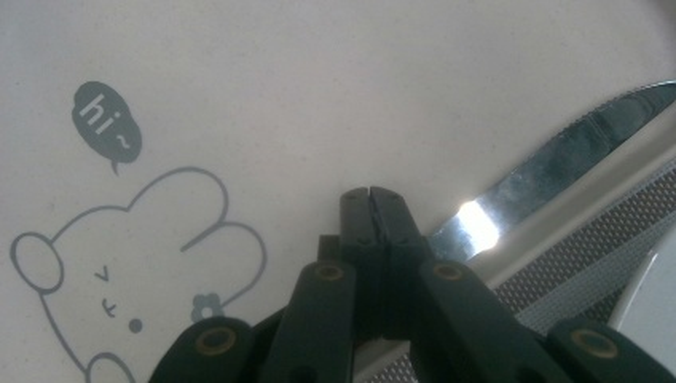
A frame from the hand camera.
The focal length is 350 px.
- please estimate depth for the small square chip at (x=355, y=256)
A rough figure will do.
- No small square chip visible
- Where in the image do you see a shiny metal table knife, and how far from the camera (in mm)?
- (x=550, y=181), 117 mm
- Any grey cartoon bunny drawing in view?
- Yes
